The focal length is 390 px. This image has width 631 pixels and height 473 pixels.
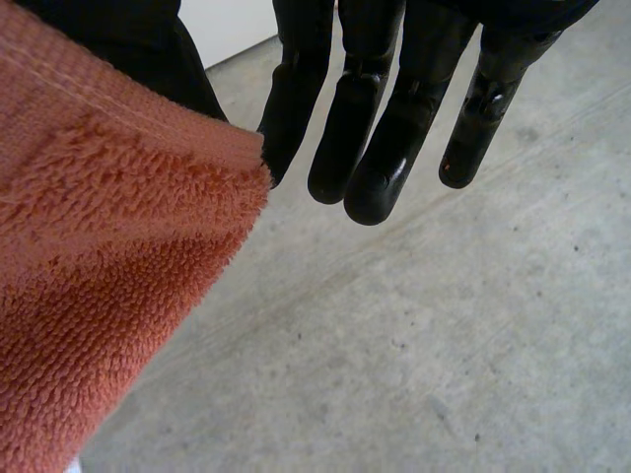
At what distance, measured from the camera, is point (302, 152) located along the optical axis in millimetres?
836

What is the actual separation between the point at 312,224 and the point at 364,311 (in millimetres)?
199

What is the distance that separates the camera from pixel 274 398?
670mm

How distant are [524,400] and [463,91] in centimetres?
63.5

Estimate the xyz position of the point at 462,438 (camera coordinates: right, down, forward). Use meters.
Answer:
(0.247, 0.336, 0.632)

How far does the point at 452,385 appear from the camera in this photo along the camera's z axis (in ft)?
2.165

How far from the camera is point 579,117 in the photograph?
822mm

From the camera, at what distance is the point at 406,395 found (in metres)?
0.659

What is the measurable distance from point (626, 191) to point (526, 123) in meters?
0.232

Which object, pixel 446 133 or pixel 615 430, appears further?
pixel 446 133

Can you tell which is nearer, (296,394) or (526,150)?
(296,394)

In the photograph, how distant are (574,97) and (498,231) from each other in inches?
14.71

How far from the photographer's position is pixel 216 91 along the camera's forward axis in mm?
909

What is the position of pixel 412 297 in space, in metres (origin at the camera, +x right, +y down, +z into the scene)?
(0.185, 0.118, 0.716)

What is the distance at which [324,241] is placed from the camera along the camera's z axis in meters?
0.763

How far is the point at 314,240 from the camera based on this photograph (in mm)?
765

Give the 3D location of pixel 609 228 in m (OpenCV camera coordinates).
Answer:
(0.571, -0.010, 0.738)

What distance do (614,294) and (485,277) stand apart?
228 mm

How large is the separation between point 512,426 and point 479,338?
145 millimetres

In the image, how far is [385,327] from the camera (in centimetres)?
70.0
